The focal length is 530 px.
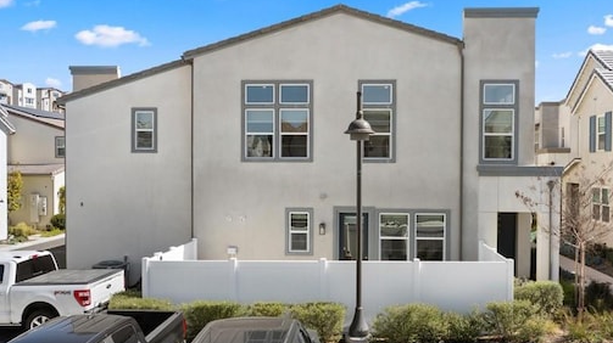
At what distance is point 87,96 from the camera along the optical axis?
1561cm

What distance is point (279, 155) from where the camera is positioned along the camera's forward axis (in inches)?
576

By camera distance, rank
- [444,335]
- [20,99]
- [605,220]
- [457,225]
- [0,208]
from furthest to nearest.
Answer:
[20,99]
[0,208]
[605,220]
[457,225]
[444,335]

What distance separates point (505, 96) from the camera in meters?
13.8

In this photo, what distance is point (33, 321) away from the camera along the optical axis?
36.0 feet

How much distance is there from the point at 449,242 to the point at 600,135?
11.8m

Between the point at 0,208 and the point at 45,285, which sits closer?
the point at 45,285

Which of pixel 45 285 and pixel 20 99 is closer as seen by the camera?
pixel 45 285

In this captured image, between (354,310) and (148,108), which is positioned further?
(148,108)

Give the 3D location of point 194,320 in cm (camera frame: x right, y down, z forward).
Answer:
(-222, 298, 1073)

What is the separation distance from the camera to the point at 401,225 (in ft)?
46.6

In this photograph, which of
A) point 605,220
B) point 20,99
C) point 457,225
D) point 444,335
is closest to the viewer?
point 444,335

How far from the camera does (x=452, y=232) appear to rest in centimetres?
1392

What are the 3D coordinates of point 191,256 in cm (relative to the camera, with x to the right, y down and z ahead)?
(-304, 226, 1439)

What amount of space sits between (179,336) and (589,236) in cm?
962

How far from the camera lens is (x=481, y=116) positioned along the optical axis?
13885 millimetres

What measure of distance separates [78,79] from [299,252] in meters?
9.36

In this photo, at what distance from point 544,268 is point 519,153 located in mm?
3016

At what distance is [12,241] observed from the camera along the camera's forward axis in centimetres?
2576

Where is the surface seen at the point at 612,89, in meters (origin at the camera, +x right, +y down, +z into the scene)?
(11.75, -3.16, 19.82)

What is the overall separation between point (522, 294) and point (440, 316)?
7.66 feet

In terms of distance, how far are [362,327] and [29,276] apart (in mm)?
7206

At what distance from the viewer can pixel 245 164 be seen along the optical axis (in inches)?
578
